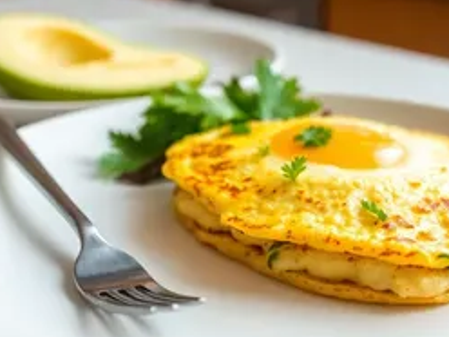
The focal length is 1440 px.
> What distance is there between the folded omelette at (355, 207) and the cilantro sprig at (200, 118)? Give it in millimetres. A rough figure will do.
127 mm.
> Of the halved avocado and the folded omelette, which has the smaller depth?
The folded omelette.
